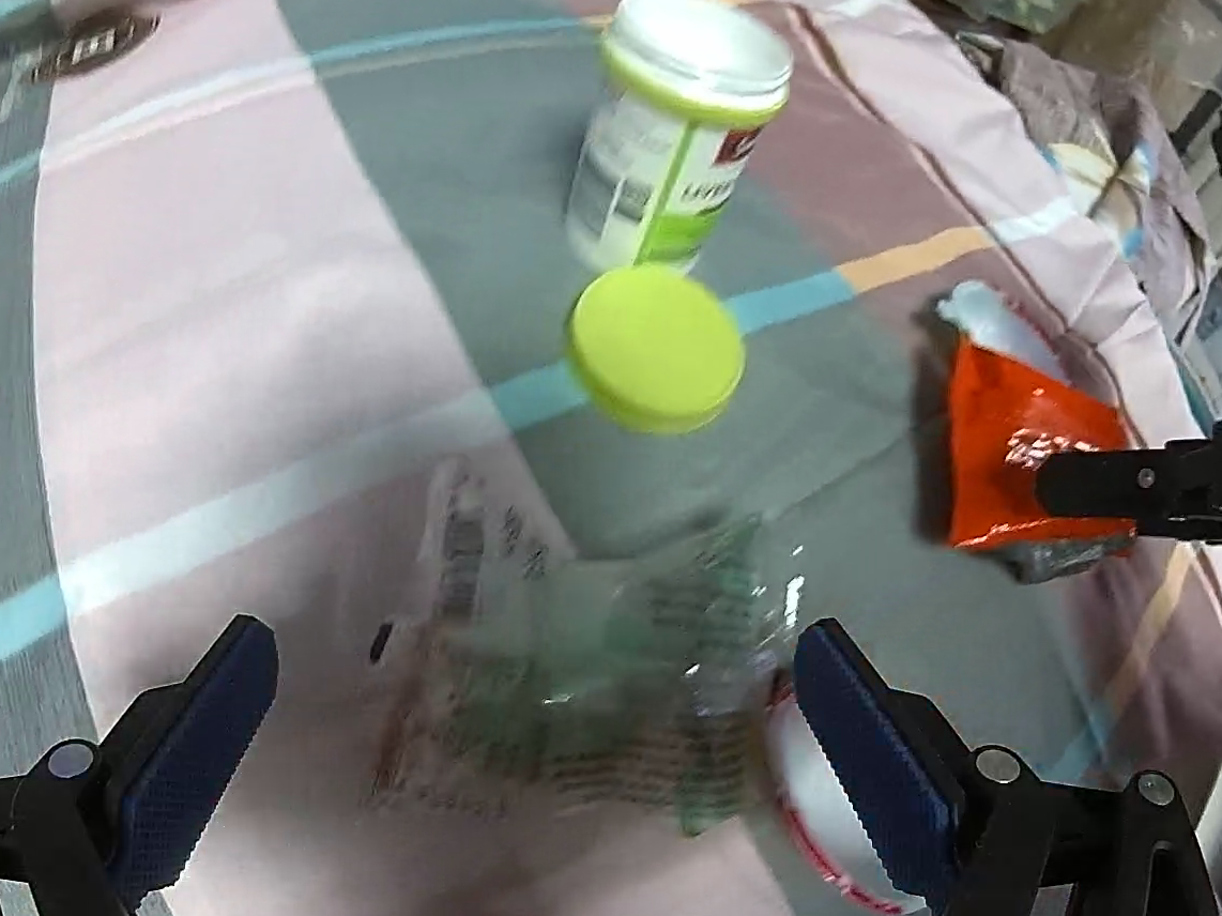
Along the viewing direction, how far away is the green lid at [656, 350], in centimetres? 19.0 cm
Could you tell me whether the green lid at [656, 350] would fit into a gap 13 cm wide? Yes
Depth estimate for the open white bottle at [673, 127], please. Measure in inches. 6.2 in
